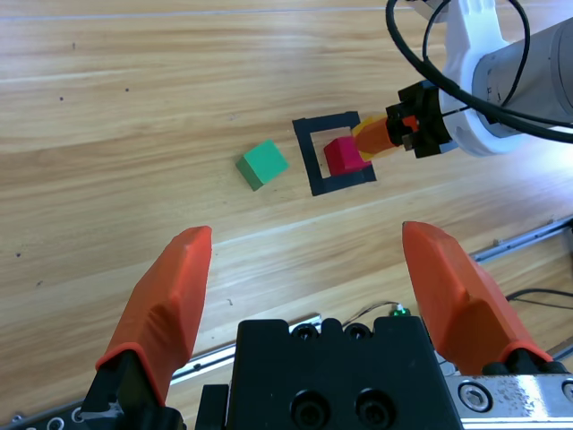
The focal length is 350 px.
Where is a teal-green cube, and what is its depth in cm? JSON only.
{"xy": [262, 164], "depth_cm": 39.6}
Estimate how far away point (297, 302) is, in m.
0.431
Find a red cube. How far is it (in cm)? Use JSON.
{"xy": [342, 155], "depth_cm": 43.2}
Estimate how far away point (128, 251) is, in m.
0.375
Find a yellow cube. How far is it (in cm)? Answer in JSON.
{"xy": [366, 155], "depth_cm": 39.7}
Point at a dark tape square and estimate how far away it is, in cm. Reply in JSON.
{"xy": [310, 157], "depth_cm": 46.2}
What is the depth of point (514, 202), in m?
0.578
